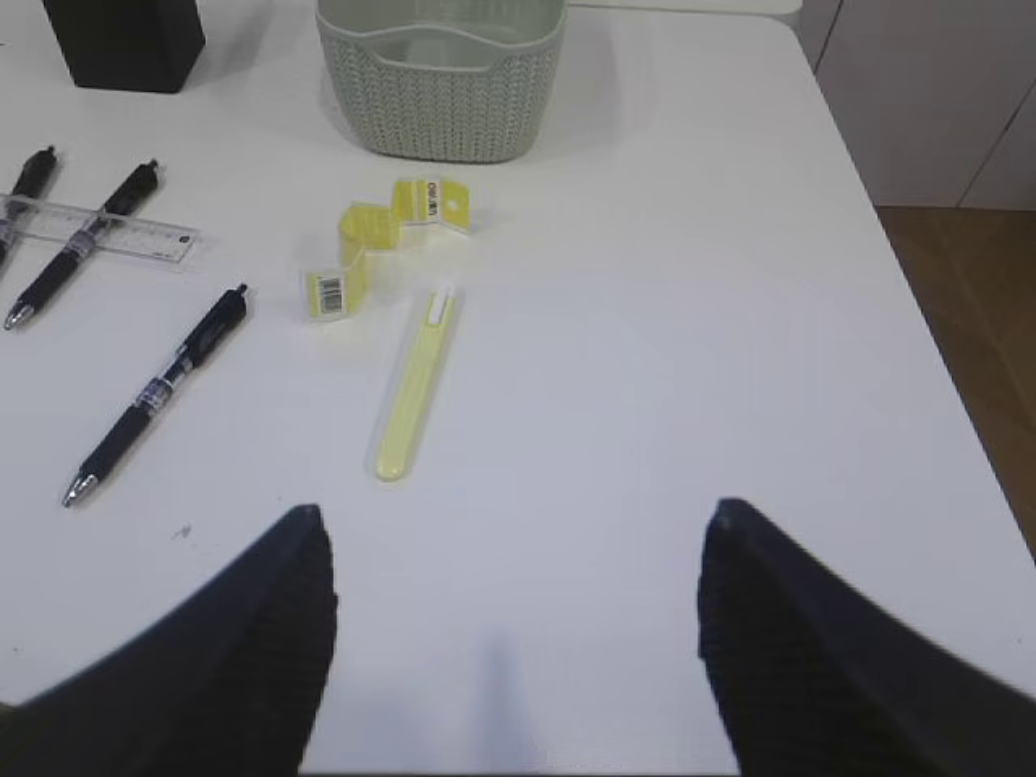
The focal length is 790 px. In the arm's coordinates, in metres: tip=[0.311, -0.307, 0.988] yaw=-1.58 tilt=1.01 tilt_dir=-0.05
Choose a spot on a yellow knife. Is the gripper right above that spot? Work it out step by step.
Yellow knife: pixel (416, 387)
Spot straight below the gripper: (467, 741)
Gap right in the picture ~ -0.029 m
Gap up in the picture ~ 0.166 m
Picture right, in the arm's axes = (cos(yaw), sin(yaw)) = (cos(-1.58), sin(-1.58)) = (-0.009, -1.000)
Picture up, in the arm's axes = (-sin(yaw), cos(yaw)) = (1.000, -0.009)
Move = gap right * picture right + gap up * picture up = -0.029 * (-0.009, -1.000) + 0.166 * (1.000, -0.009) = (0.166, 0.028) m
Goal = tip + move = (0.311, -0.307) + (0.166, 0.028) = (0.477, -0.279) m
Length of the move = sqrt(0.166**2 + 0.028**2) = 0.168 m
Lined up (within 0.02 m)? 0.168 >= 0.02, so no
